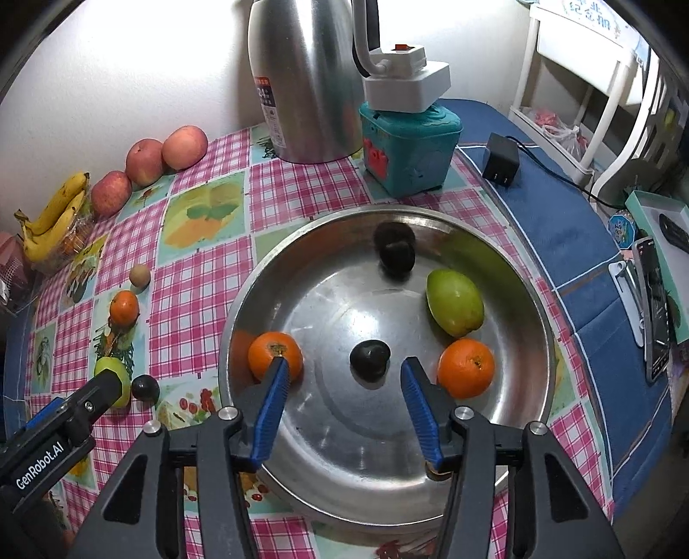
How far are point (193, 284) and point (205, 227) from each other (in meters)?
0.070

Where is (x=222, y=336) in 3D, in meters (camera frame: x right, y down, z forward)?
(-0.082, 0.028, 0.166)

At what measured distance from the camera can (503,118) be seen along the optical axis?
342mm

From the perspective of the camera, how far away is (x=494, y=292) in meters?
0.187

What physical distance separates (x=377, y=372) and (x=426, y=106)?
0.207 m

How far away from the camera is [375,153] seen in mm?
224

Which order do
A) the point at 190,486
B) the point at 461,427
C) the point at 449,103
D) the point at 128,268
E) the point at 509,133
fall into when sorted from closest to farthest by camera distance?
the point at 461,427 → the point at 190,486 → the point at 128,268 → the point at 509,133 → the point at 449,103

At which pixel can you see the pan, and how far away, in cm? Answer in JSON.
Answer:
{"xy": [534, 301], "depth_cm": 15.9}

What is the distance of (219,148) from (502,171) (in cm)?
39.4

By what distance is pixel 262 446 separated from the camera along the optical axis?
6.8cm

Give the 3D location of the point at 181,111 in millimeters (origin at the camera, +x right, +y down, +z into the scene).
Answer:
(-258, -293, 282)

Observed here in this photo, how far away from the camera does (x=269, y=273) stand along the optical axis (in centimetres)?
18.9

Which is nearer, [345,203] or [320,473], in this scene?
[320,473]

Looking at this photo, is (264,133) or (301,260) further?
(264,133)

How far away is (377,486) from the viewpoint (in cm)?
14.2

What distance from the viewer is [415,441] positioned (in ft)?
0.519

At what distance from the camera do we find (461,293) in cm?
16.5

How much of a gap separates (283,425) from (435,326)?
0.437 feet
